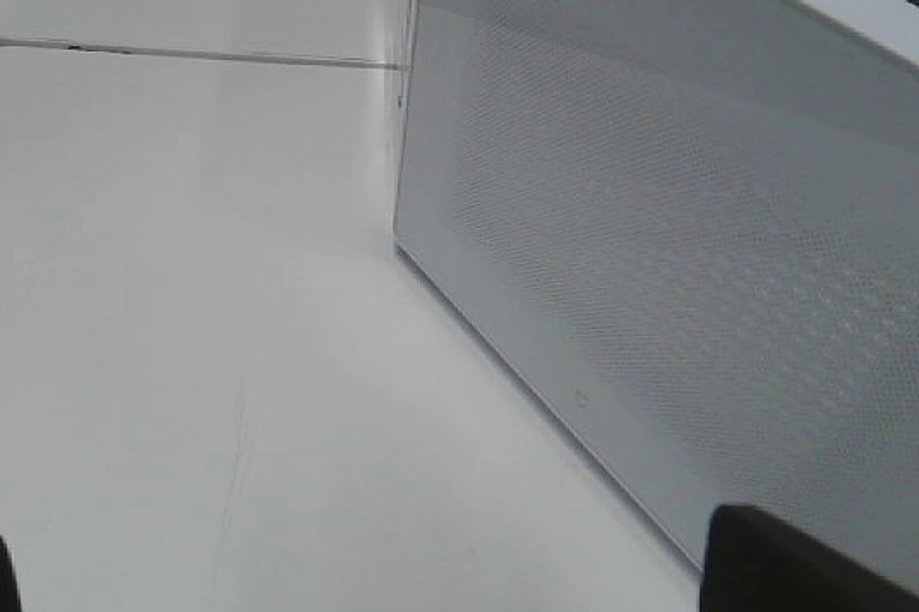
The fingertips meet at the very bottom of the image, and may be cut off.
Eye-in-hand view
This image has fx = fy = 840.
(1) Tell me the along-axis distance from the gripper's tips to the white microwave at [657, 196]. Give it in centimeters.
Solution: 23.5 cm in the pointing direction.
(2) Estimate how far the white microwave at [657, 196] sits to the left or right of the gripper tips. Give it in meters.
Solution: Probably 0.118 m right.
